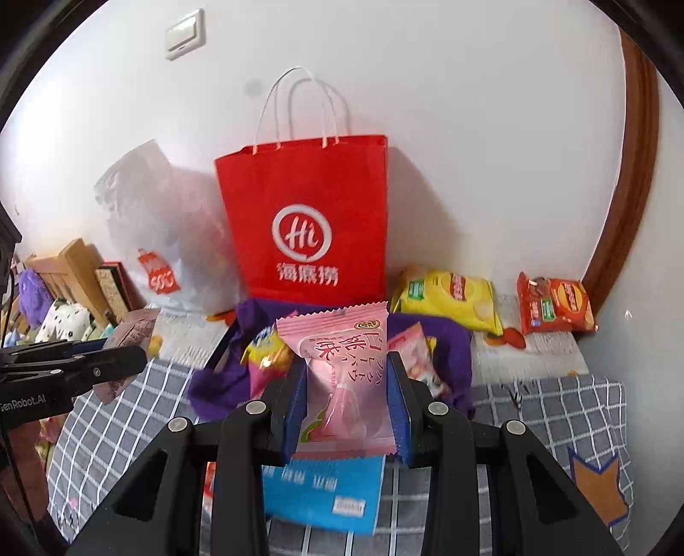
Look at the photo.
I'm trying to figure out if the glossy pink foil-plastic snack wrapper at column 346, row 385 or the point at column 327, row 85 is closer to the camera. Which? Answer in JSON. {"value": "glossy pink foil-plastic snack wrapper at column 346, row 385"}
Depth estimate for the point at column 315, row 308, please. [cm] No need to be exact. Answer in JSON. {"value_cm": 41}
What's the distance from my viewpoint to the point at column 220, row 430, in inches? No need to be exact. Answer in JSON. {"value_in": 3}
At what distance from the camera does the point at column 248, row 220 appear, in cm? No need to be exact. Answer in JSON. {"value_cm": 34}
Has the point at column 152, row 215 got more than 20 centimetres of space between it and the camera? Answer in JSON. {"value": true}
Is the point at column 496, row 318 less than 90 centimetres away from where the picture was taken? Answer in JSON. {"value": true}
